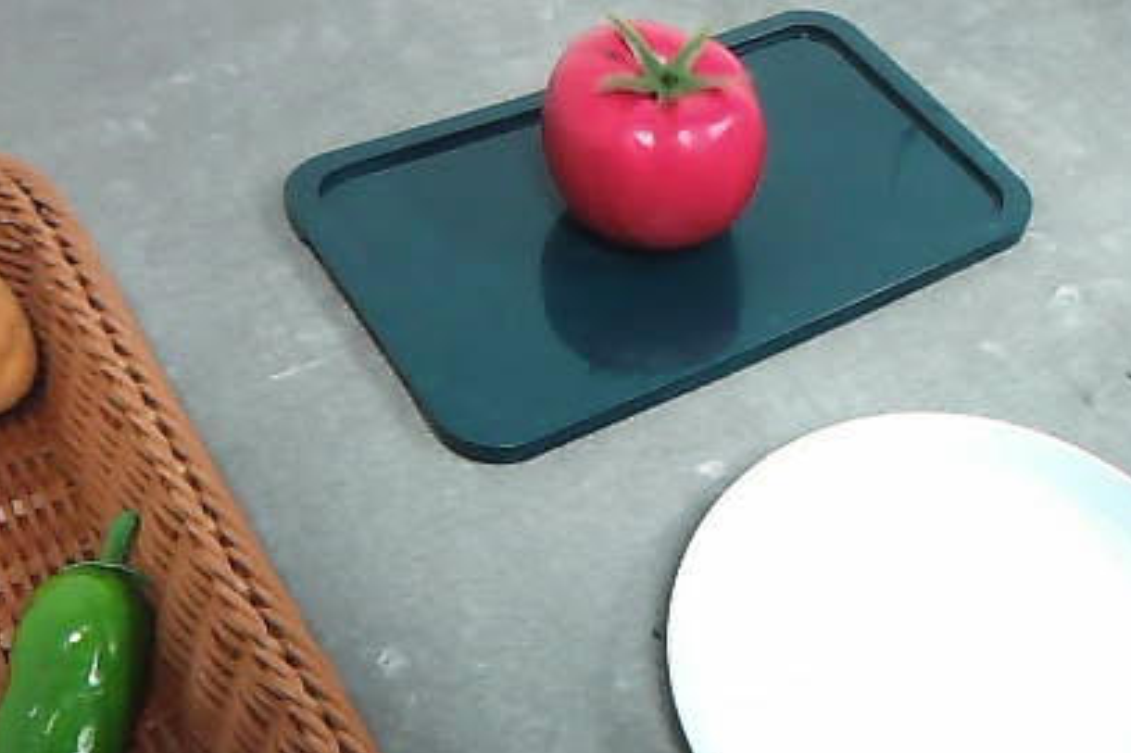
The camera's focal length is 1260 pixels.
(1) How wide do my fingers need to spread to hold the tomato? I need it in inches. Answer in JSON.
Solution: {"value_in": 3.1}
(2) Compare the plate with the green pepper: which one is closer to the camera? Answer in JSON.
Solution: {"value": "green pepper"}
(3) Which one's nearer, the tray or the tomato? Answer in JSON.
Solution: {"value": "tomato"}
